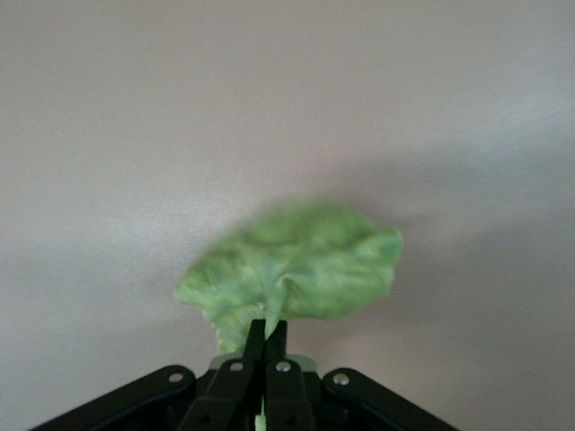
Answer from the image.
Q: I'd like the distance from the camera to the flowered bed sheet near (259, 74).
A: This photo doesn't show any flowered bed sheet.
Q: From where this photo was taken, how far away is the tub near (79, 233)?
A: I can't tell, because I don't see any tub.
